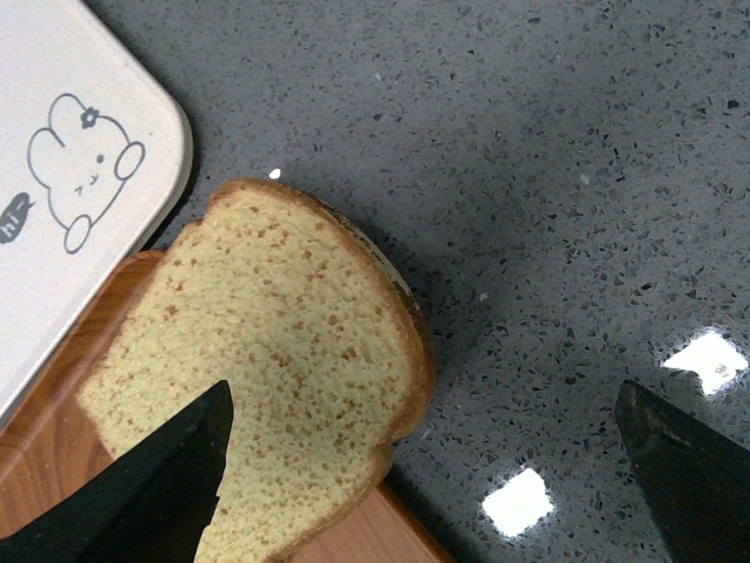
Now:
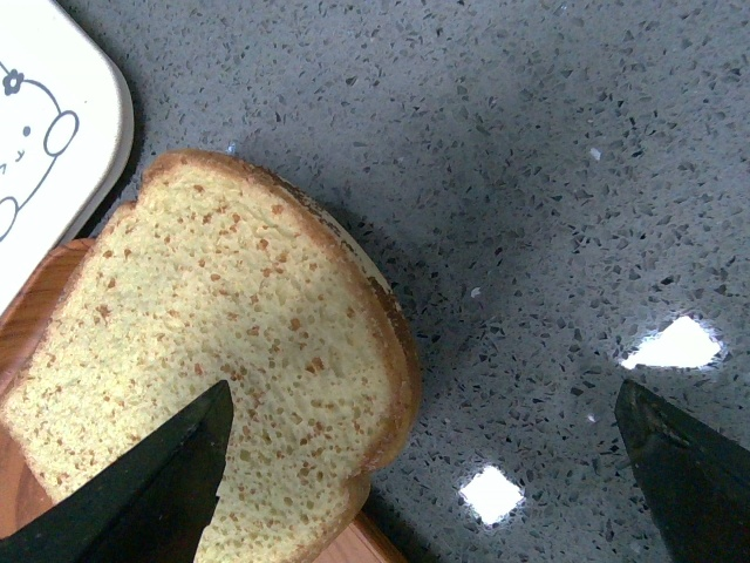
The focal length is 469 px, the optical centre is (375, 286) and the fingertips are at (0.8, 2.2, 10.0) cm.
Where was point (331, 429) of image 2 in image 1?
[361, 406]
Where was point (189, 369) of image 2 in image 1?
[244, 358]
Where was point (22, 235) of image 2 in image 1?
[95, 247]
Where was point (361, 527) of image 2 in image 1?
[386, 496]
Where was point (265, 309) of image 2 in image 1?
[308, 307]
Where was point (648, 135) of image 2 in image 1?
[629, 163]
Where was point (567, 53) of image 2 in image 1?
[561, 94]
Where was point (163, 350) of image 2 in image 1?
[222, 342]
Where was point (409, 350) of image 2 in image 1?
[426, 341]
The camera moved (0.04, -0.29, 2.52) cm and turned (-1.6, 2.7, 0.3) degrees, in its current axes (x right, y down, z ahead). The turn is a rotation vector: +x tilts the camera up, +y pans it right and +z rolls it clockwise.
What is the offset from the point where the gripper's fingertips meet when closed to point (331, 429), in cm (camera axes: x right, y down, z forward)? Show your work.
Same point in image 1: (361, 406)
Lens distortion: small
With the camera's turn undone = (361, 406) rotated by (1.6, -2.7, -0.3) degrees = (340, 393)
Disparity in y = 393 - 429 = -36 px
Pixels from centre = 393 - 286 = 107 px
Depth = (focal length * move down - pixels from centre * move ahead) / disparity = (469 * (-0.29) - 107 * 2.52) / (-36) = (-136.01 - 269.64) / (-36) = -405.65 / (-36) = 11.3 cm
Right of the camera = (x - centre x) * depth / focal length = (331 - 375) * 11.3 / 469 = -1.1 cm
Down from the camera = (y - centre y) * depth / focal length = (429 - 286) * 11.3 / 469 = 3.4 cm
Offset = (right, down, depth) - fingertips = (-1.1, 3.4, 11.3) - (0.8, 2.2, 10.0) = (-1.9, 1.2, 1.3) cm
Between the fingers? maybe
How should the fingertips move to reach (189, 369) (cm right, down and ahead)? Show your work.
Same point in image 1: (244, 358)
Lens distortion: small
With the camera's turn undone = (244, 358) rotated by (1.6, -2.7, -0.3) degrees = (221, 346)
Disparity in x = 221 - 189 = 32 px
Pixels from centre = 221 - 375 = -154 px
Depth = (focal length * move right - pixels from centre * move ahead) / disparity = (469 * 0.04 - (-154) * 2.52) / 32 = (18.76 - (-388.08)) / 32 = 406.84 / 32 = 12.7 cm
Right of the camera = (x - centre x) * depth / focal length = (189 - 375) * 12.7 / 469 = -5.0 cm
Down from the camera = (y - centre y) * depth / focal length = (369 - 286) * 12.7 / 469 = 2.2 cm
Offset = (right, down, depth) - fingertips = (-5.0, 2.2, 12.7) - (0.8, 2.2, 10.0) = (-5.8, 0.0, 2.7) cm
Between the fingers? no
